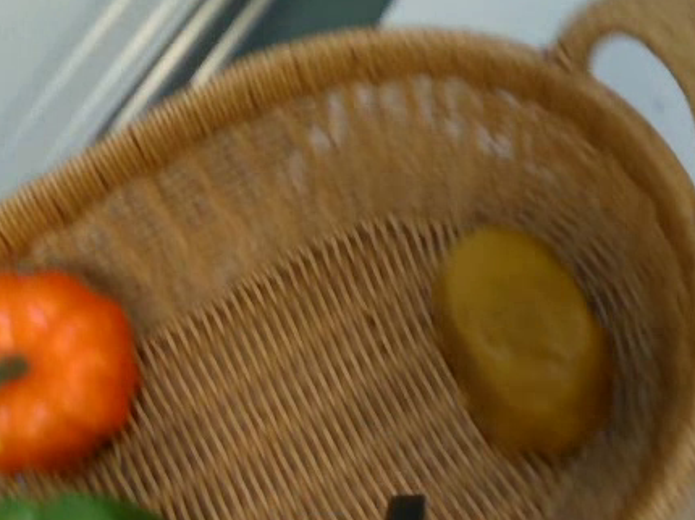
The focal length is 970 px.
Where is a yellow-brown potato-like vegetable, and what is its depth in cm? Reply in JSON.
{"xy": [522, 343], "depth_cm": 35.6}
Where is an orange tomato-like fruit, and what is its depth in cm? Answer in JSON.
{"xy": [29, 369], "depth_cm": 36.9}
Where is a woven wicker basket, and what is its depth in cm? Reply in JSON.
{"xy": [652, 209], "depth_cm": 35.3}
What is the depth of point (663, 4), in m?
0.329
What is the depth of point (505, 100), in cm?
38.5
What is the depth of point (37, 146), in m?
0.516
